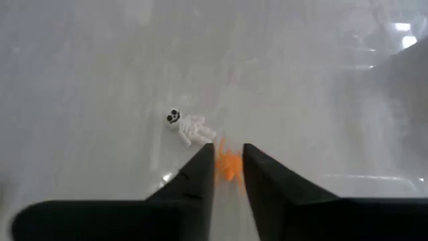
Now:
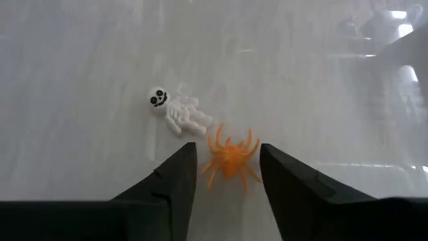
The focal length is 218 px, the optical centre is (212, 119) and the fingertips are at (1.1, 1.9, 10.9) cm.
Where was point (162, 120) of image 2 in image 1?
[176, 135]
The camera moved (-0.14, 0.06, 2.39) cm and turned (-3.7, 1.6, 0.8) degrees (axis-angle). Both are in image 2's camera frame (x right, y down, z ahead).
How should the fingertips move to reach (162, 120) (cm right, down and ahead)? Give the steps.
Same point in image 1: (176, 135)
Lens distortion: small
Corrected for the turn = (176, 135) rotated by (3.7, -1.6, -0.8) degrees = (170, 121)
Shift in x = 170 - 162 = 8 px, too small to triangulate
Depth by eye ~ 11.1 cm
Right of the camera = (x - centre x) * depth / focal length = (162 - 212) * 11.1 / 218 = -2.5 cm
Down from the camera = (y - centre y) * depth / focal length = (120 - 119) * 11.1 / 218 = 0.1 cm
From the fingertips = (right, down, depth) - fingertips = (-2.5, 0.1, 11.1) - (1.1, 1.9, 10.9) = (-3.6, -1.8, 0.2) cm
If I closed now, would that point be between the fingertips? maybe
